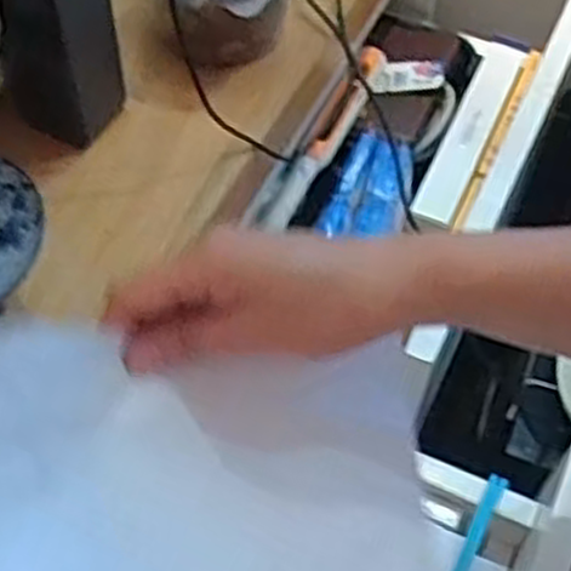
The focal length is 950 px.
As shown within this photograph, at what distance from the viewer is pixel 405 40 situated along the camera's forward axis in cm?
81.3

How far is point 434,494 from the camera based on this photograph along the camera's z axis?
1.975 feet

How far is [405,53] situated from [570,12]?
130mm

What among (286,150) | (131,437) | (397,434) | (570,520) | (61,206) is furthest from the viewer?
(286,150)

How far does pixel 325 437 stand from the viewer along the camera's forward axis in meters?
0.429

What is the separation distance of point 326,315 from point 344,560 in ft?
0.388

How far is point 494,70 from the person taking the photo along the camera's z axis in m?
0.808

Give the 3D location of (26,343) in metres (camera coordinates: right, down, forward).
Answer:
(-0.093, 0.021, 0.333)

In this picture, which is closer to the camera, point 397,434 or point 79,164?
point 397,434

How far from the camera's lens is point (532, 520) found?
59.2 centimetres

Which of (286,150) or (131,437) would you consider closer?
(131,437)

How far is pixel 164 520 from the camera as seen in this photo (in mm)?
384

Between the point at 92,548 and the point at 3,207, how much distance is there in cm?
22.3

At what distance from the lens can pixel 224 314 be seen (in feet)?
1.268

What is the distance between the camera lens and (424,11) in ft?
2.822

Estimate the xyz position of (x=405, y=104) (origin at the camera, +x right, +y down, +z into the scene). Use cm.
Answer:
(9.5, -14.3, 77.3)

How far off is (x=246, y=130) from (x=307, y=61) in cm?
6.8

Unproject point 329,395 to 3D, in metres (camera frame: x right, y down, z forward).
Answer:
(0.020, 0.051, 0.433)

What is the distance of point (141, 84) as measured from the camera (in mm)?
635

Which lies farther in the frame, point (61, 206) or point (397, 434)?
point (61, 206)

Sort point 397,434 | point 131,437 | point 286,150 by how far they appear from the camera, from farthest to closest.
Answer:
point 286,150 > point 397,434 > point 131,437

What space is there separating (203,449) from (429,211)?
14.11 inches

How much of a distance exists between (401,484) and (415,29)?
494mm
